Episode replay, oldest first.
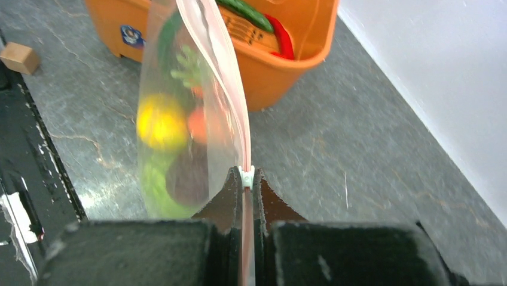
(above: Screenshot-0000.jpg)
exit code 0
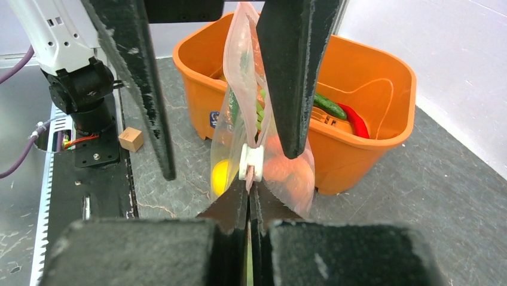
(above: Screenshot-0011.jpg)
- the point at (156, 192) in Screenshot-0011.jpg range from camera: 43 cm
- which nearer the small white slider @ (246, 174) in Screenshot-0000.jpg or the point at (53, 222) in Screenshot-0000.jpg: The small white slider @ (246, 174) in Screenshot-0000.jpg
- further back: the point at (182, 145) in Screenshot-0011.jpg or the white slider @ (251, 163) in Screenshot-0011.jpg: The point at (182, 145) in Screenshot-0011.jpg
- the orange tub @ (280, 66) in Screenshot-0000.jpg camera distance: 33 cm
